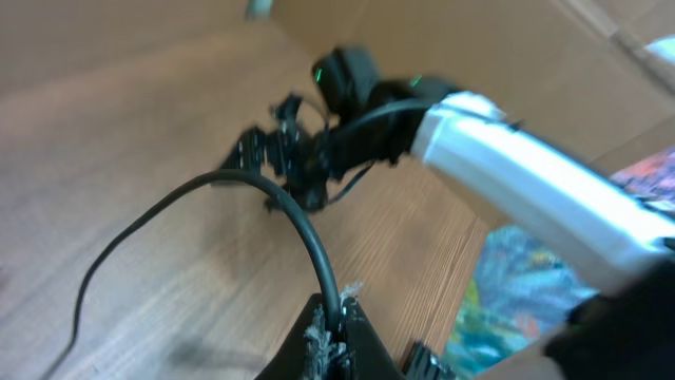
[request] Tell me how far into the scene the spot at pixel (226, 231) sits, measured from the camera.
[reply] 21.9 in
[request] Please verify whether the lens is less than 17 in from the spot at pixel (539, 333).
[reply] no
[request] Along the viewing direction, how far away is the spot at pixel (537, 297)?
[reply] 37.6 in
[request] Depth estimate for the spot at pixel (80, 356), please.
[reply] 15.7 in
[request] Which of the spot at pixel (408, 90) and the spot at pixel (470, 253) is at the front, depth-wise?
[reply] the spot at pixel (408, 90)
